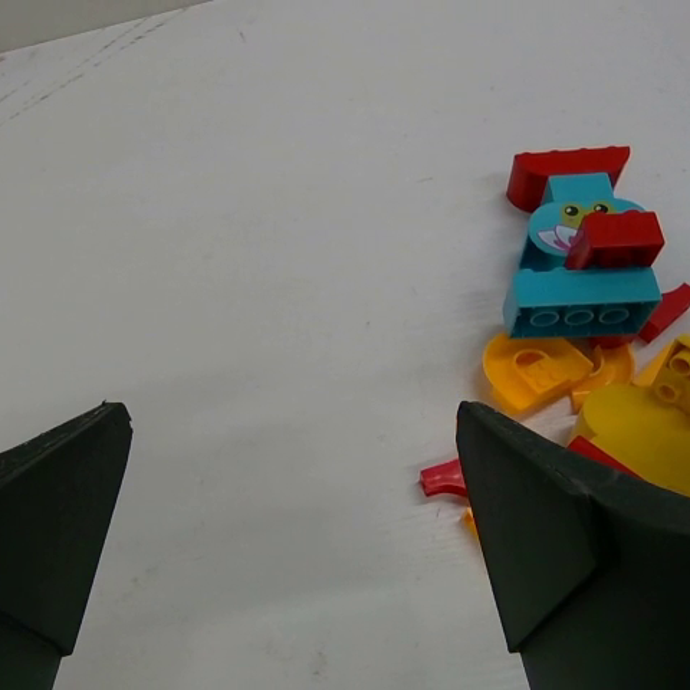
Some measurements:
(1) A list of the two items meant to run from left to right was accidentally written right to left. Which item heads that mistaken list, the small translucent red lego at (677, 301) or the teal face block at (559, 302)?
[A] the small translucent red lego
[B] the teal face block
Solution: [A]
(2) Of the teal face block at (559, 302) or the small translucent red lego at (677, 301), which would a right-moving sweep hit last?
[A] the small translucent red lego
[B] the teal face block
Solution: [A]
